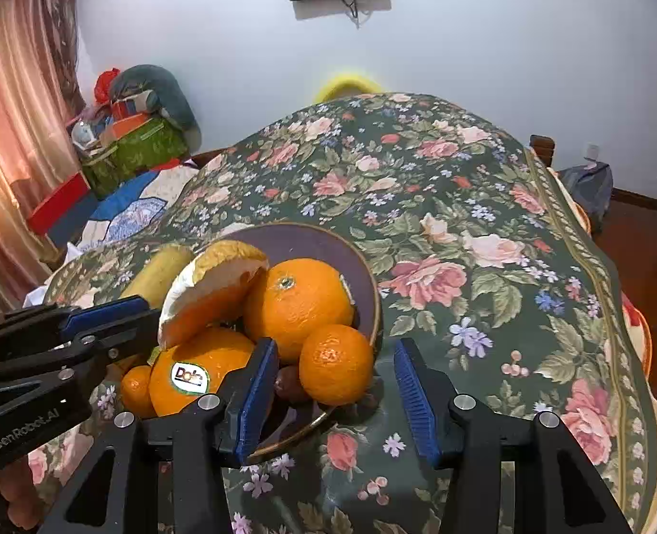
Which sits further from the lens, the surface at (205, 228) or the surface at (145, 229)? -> the surface at (145, 229)
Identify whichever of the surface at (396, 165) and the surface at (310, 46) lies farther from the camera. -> the surface at (310, 46)
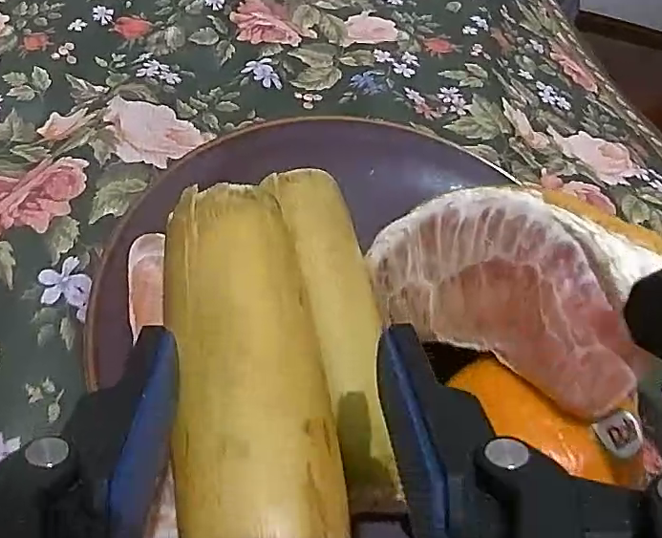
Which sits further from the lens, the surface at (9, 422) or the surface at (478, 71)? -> the surface at (478, 71)
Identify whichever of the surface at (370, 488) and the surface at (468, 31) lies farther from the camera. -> the surface at (468, 31)
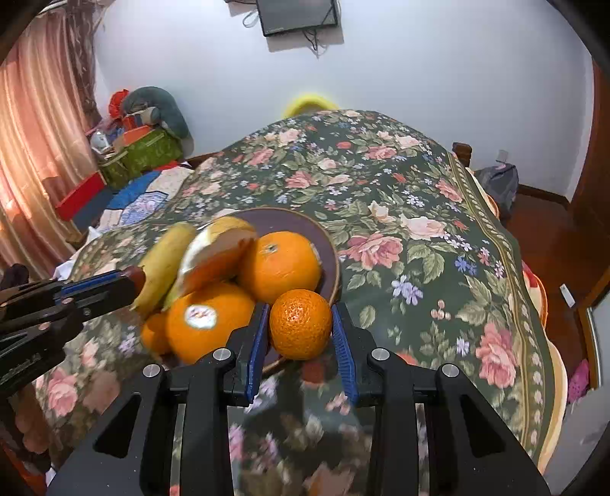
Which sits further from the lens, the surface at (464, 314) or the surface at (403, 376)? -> the surface at (464, 314)
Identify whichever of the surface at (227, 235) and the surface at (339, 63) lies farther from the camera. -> the surface at (339, 63)
